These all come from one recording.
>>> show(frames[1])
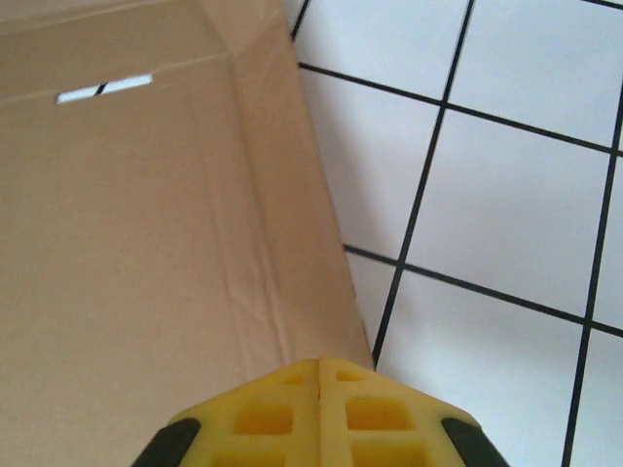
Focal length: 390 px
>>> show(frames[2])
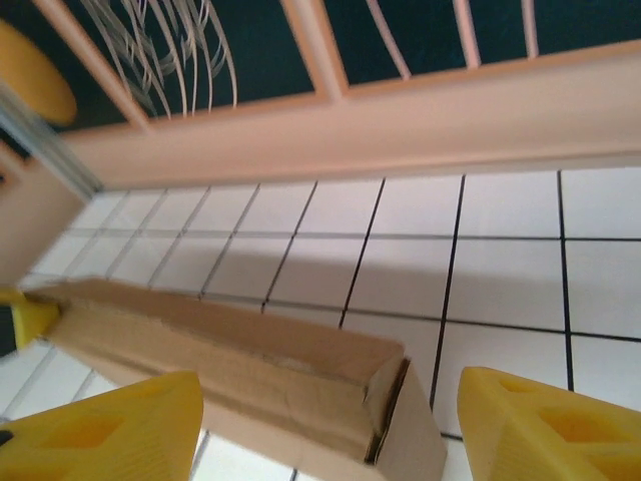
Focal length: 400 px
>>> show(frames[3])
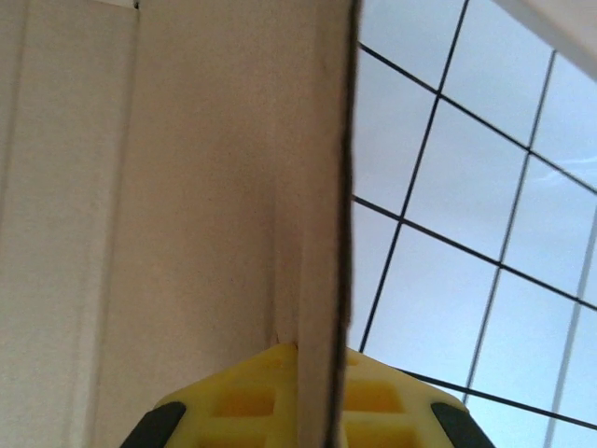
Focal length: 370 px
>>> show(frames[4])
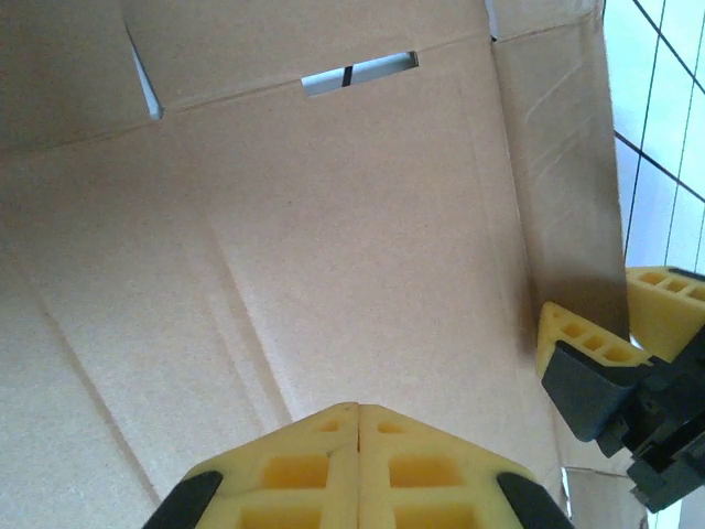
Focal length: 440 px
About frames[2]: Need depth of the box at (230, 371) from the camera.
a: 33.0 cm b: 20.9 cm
b

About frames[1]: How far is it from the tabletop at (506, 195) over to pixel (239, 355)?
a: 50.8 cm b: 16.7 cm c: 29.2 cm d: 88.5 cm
b

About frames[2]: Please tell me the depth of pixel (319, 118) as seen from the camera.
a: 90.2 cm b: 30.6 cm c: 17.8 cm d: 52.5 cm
d

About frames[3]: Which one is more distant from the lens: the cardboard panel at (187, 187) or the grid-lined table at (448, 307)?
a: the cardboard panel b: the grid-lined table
b

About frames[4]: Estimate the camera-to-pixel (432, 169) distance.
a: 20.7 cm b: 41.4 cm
a

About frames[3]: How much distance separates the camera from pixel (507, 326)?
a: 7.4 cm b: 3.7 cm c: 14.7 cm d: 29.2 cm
d

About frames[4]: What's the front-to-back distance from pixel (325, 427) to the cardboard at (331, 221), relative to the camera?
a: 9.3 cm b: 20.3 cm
a

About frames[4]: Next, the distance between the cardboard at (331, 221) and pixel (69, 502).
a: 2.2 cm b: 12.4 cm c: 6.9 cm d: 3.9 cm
b

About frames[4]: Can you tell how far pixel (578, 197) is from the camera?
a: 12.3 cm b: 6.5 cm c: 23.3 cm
c

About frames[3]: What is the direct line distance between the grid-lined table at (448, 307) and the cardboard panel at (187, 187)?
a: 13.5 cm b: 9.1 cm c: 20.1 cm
c

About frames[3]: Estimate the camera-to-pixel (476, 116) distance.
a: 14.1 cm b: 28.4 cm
b

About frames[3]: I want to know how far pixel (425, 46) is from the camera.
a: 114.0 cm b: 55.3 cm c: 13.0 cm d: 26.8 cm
d

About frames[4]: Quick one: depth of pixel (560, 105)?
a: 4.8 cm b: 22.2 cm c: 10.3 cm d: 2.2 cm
b

